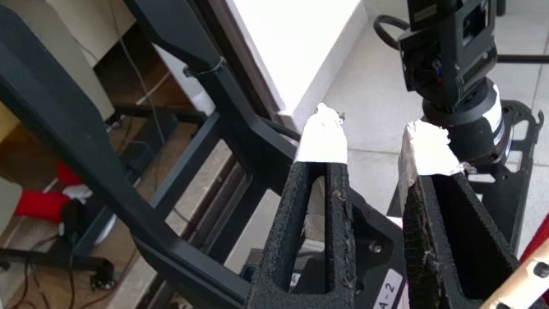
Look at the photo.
**Question:** In terms of depth, which comes first from the camera: point (171,20) or point (168,116)?
**Answer:** Point (171,20)

**Question:** In terms of depth, which comes first from the camera: point (6,278) or point (149,85)?
**Answer:** Point (6,278)

**Question:** What's the straight distance from point (302,2) over to point (6,278)?
**Answer:** 3.5 feet

**Question:** I want to know how far point (166,97) is from the camera.
**Answer:** 5.6 feet

**Question:** Estimate how far from the lens point (125,127) is.
**Answer:** 5.5 feet

**Question:** What's the range from the camera to point (302,2)?
**Answer:** 4.9 feet

